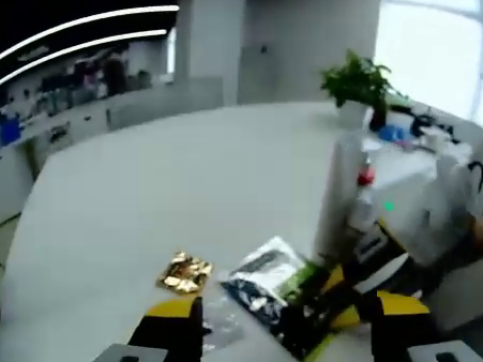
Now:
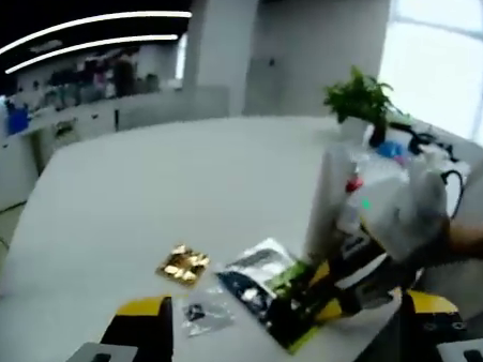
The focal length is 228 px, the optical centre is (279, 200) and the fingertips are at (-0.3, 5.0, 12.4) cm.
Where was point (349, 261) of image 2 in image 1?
[366, 265]
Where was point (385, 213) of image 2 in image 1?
[412, 216]
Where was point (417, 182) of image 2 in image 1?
[448, 181]
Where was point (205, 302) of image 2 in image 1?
[211, 316]
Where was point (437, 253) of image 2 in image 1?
[463, 253]
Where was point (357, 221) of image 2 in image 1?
[372, 218]
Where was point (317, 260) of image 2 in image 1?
[330, 262]
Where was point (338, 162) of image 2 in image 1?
[350, 153]
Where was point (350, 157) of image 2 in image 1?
[362, 148]
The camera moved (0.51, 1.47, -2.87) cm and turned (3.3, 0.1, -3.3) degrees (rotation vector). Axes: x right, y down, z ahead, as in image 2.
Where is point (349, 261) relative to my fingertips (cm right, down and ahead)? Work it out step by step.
In image 1: (366, 265)
Lens distortion: small
With the camera's turn undone = (366, 265) rotated by (-3.3, -0.1, 3.3) degrees = (363, 284)
Shift in y = 284 - 261 = 23 px
Pixels from centre = 284 - 200 = 84 px
Depth = (focal length × move down - pixels from centre × move ahead) / shift = (228 × 1.47 - 84 × (-2.87)) / 23 = (335.16 - (-241.08)) / 23 = 576.24 / 23 = 25.1 cm
Right of the camera ≈ 8.2 cm
Down from the camera ≈ 7.2 cm
Offset = (right, down, depth) - fingertips = (8.2, 7.2, 25.1) - (-0.3, 5.0, 12.4) = (8.5, 2.2, 12.7) cm
Would the fingertips close on that exact spot? no
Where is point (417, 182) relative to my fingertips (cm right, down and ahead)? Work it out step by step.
In image 1: (448, 181)
Lens distortion: too large to triangulate
Depth ≈ 14.0 cm
Right of the camera ≈ 9.8 cm
Down from the camera ≈ -1.3 cm
Offset = (right, down, depth) - fingertips = (9.8, -1.3, 14.0) - (-0.3, 5.0, 12.4) = (10.1, -6.3, 1.6) cm
Would the fingertips close on that exact spot? no
